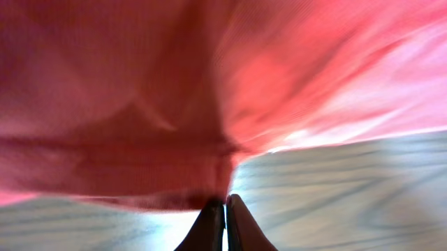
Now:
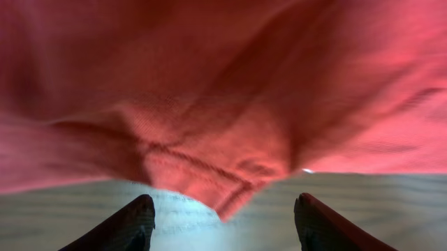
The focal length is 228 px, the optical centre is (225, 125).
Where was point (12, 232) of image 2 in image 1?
out of view
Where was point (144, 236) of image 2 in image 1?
on the gripper
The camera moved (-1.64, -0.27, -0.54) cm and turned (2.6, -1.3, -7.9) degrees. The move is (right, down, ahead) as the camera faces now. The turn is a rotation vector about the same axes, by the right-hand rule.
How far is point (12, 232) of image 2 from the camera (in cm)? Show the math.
In image 1: out of view, so can't triangulate
Estimated depth: about 11.1 cm
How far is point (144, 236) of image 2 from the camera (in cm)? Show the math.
In image 1: it moves with the camera, so can't triangulate
Estimated depth: about 8.6 cm
